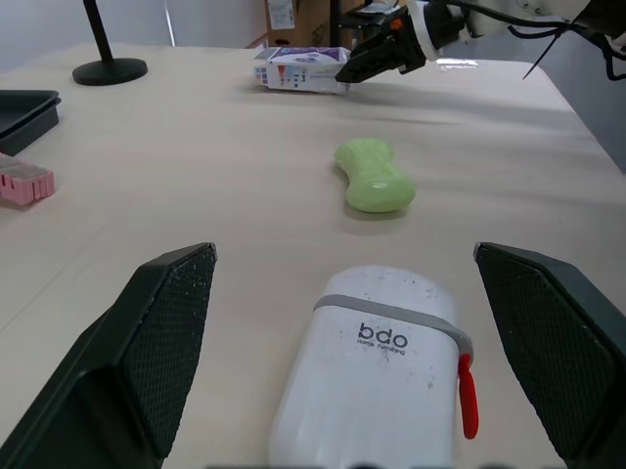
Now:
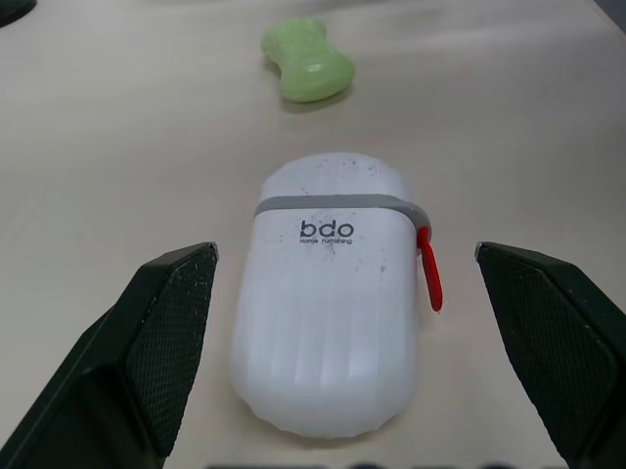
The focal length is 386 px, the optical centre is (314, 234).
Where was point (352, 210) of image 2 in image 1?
[408, 324]
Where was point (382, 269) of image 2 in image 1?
[430, 386]
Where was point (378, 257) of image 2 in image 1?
[426, 373]
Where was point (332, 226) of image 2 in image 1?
[388, 334]
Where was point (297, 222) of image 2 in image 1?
[357, 323]
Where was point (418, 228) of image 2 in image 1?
[461, 354]
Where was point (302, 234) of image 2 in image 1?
[360, 334]
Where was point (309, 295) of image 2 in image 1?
[361, 394]
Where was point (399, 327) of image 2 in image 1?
[439, 446]
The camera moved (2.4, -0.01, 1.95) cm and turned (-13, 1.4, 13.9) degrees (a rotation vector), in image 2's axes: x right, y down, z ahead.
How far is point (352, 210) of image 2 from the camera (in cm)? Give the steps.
In image 1: (408, 324)
Lens distortion: small
Without the rotation = (408, 324) rotated by (13, -1.4, -13.9) degrees = (404, 212)
Shift in x = 404 − 352 = 52 px
Pixels from centre = 404 − 314 = 90 px
Depth = (focal length × move right − pixels from centre × move ahead) ÷ shift = (386 × 2.4 − 90 × 1.95) ÷ 52 = (926.4 − 175.5) ÷ 52 = 750.9 ÷ 52 = 14.4 cm
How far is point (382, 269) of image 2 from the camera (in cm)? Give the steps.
In image 1: (430, 386)
Lens distortion: small
Without the rotation = (430, 386) rotated by (13, -1.4, -13.9) degrees = (435, 263)
Shift in x = 435 − 382 = 53 px
Pixels from centre = 435 − 314 = 121 px
Depth = (focal length × move right − pixels from centre × move ahead) ÷ shift = (386 × 2.4 − 121 × 1.95) ÷ 53 = (926.4 − 235.95) ÷ 53 = 690.45 ÷ 53 = 13.0 cm
